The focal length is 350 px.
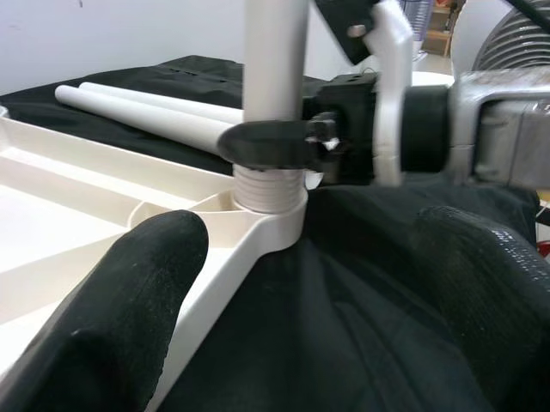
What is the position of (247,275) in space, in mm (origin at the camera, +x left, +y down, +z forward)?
(21, 43, 206)

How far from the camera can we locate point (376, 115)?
17.1cm

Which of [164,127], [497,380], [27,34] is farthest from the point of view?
[27,34]

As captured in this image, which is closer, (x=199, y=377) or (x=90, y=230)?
(x=199, y=377)

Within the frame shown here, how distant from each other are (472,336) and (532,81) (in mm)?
133

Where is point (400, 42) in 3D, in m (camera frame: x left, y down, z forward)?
(-0.055, -0.076, 0.160)

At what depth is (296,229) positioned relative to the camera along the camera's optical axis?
0.742 feet

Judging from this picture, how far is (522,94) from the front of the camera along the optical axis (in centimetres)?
14.6

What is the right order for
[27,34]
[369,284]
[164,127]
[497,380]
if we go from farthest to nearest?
1. [27,34]
2. [164,127]
3. [369,284]
4. [497,380]

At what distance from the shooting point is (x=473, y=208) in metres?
0.280

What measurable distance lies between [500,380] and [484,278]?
1.9cm

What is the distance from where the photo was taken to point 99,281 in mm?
62

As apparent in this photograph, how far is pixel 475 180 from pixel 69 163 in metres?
0.300

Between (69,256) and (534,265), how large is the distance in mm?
191

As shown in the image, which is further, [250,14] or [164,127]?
[164,127]

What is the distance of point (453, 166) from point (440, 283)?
103mm

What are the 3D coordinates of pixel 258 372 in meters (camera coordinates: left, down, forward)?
(0.012, 0.080, 0.160)

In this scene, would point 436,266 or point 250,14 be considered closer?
point 436,266

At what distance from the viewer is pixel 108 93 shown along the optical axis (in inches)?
14.79

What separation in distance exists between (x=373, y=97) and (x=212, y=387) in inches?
6.23

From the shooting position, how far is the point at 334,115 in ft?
0.584

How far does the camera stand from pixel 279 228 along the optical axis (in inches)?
8.51

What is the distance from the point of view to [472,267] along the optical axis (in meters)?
0.072
